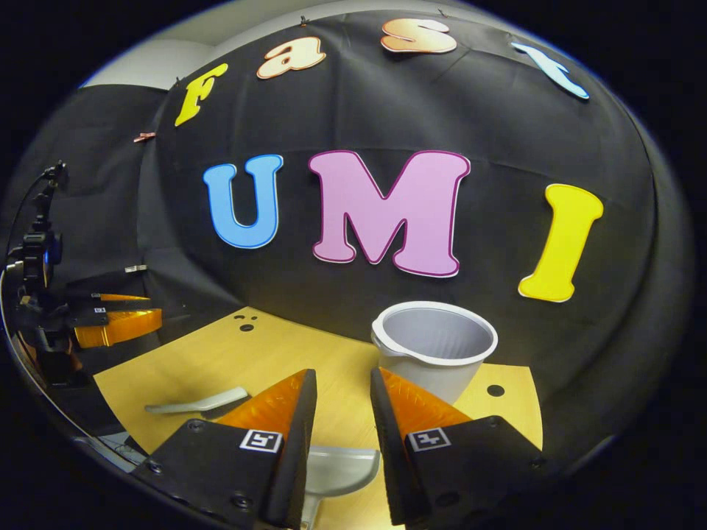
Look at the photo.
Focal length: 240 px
Measured from the camera, the farther of the point at [425, 140] and the bench near [216, 357] is the bench near [216, 357].
Comparing the bin near [433, 350] with the point at [448, 365], the nearer to the camera is the point at [448, 365].
In camera coordinates, the point at [493, 336] has a depth of 35.6 cm.
